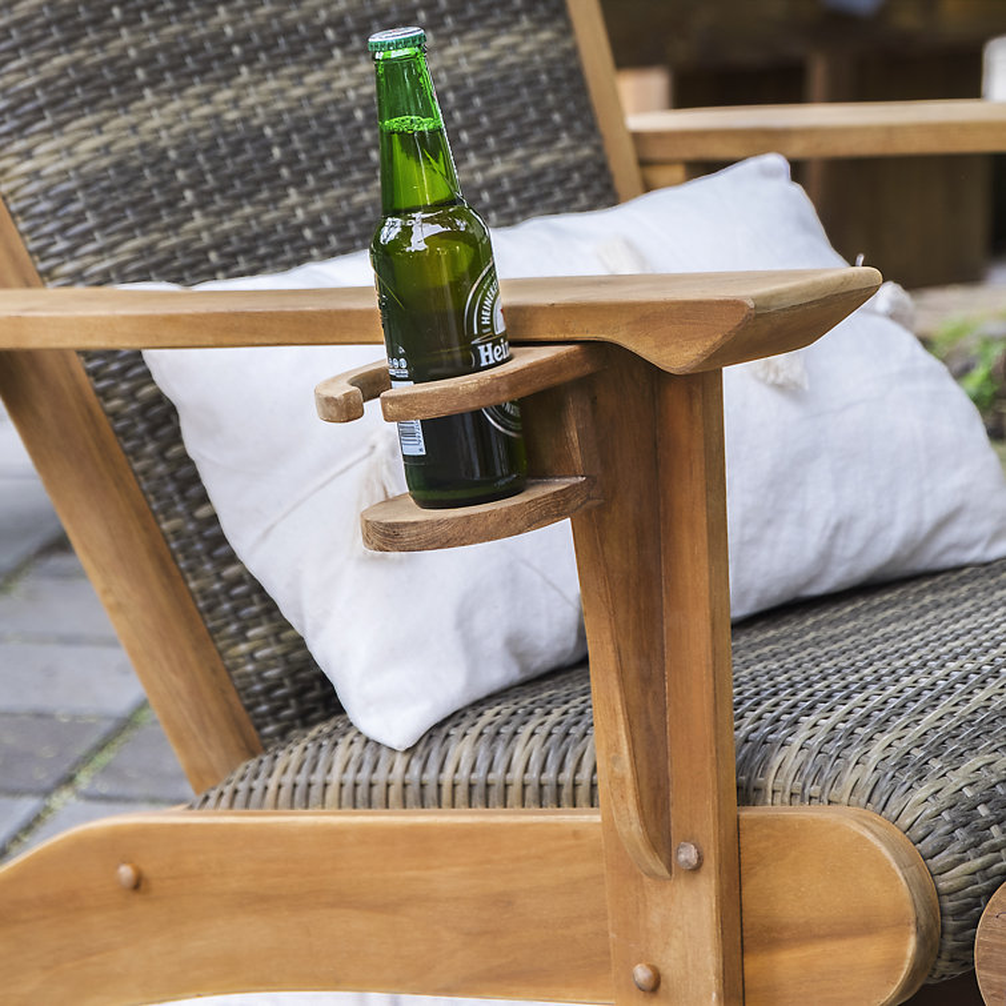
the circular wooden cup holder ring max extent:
0.132 meters
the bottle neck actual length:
0.078 meters
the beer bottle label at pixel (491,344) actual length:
0.080 meters
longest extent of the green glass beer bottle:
0.230 meters
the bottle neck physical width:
0.031 meters
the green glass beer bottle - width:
0.056 meters
